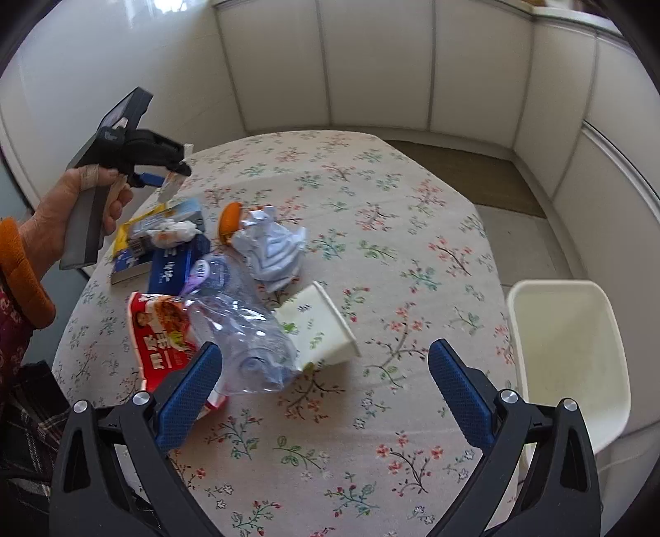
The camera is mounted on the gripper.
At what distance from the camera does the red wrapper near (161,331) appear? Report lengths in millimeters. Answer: approx. 187 mm
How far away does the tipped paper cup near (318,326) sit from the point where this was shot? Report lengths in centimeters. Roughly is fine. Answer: approx. 18 cm
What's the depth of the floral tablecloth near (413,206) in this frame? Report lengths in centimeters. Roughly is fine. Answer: approx. 32 cm
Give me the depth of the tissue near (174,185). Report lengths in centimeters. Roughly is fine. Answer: approx. 29 cm
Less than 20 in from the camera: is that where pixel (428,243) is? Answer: yes
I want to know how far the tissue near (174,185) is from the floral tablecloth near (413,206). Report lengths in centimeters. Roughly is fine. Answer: approx. 32 cm
